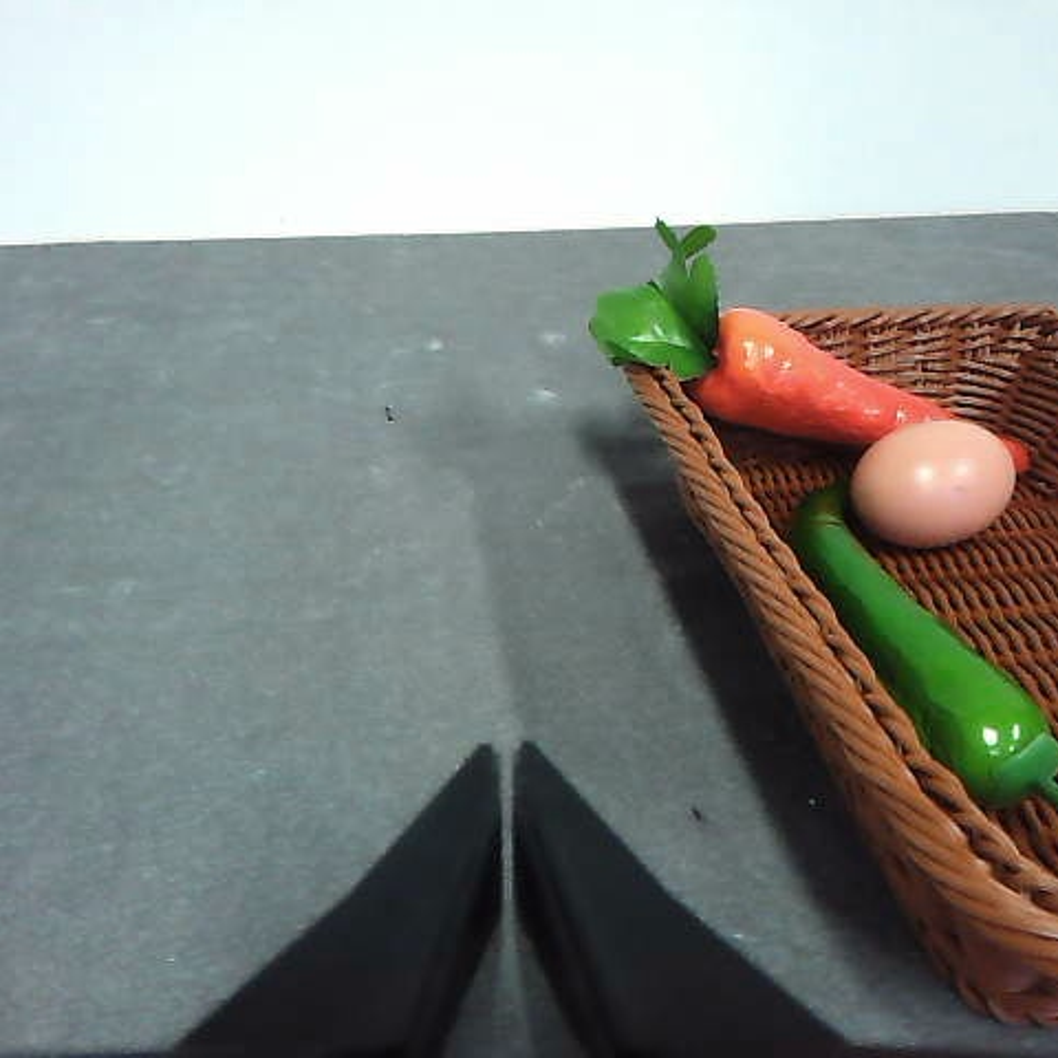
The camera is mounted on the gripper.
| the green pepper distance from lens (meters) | 0.249 |
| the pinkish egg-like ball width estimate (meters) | 0.053 |
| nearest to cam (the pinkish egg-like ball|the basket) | basket |
